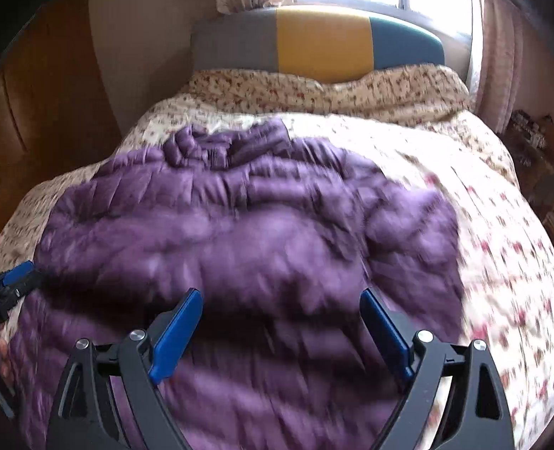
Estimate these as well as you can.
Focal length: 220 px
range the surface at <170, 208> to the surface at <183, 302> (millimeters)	95
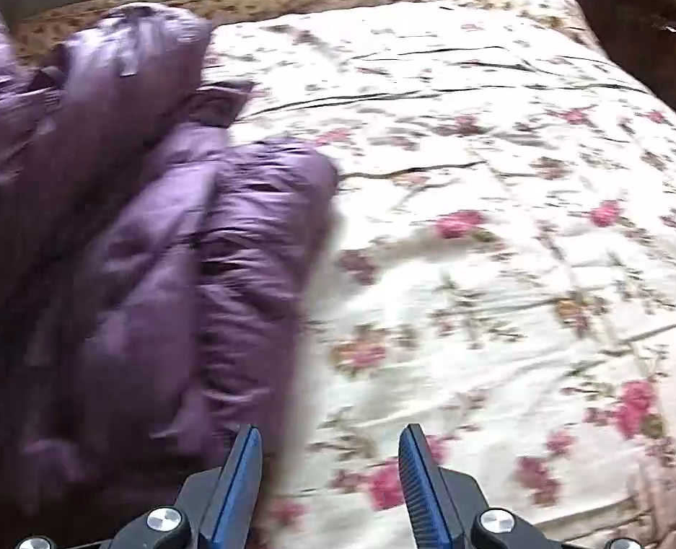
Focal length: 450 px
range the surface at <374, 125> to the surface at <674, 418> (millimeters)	248
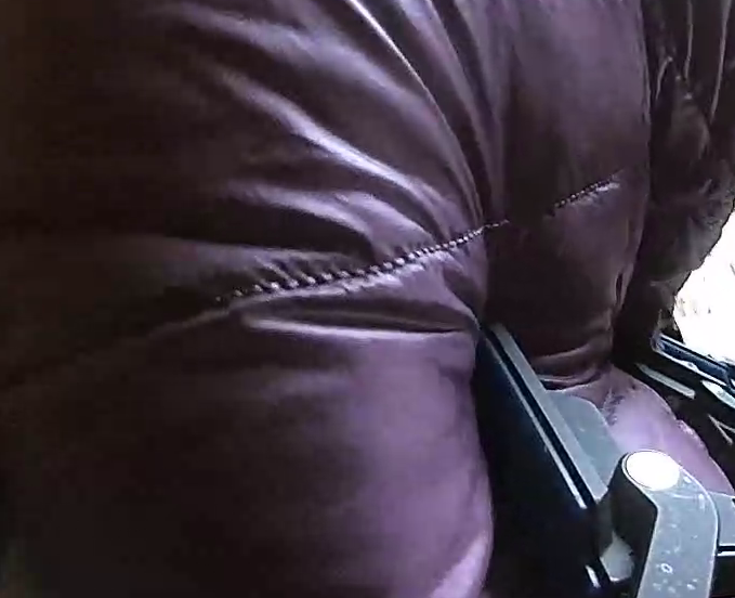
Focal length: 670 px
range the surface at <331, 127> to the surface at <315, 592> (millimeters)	52
